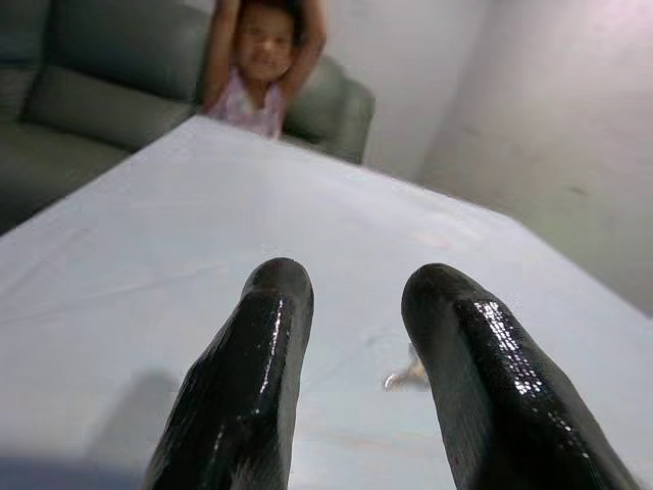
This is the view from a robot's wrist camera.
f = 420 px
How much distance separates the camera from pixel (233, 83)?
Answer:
37.3 inches
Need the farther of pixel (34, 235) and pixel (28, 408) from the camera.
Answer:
pixel (34, 235)
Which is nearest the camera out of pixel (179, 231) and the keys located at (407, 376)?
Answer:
the keys located at (407, 376)
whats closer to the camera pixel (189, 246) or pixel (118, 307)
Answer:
pixel (118, 307)
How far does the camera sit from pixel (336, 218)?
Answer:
20.2 inches
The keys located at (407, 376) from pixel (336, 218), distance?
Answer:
11.2 inches
